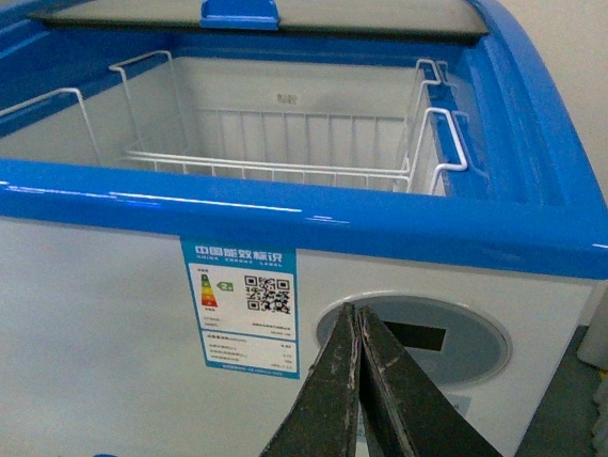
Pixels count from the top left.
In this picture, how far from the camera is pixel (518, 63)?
Its depth is about 33 cm.
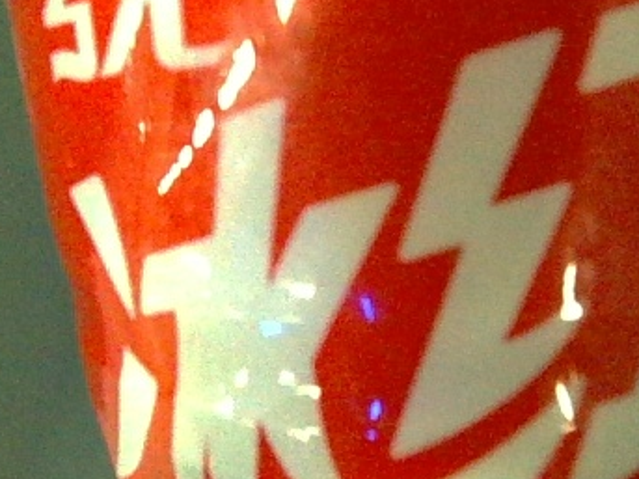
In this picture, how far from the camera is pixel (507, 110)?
Its depth is about 6 cm.
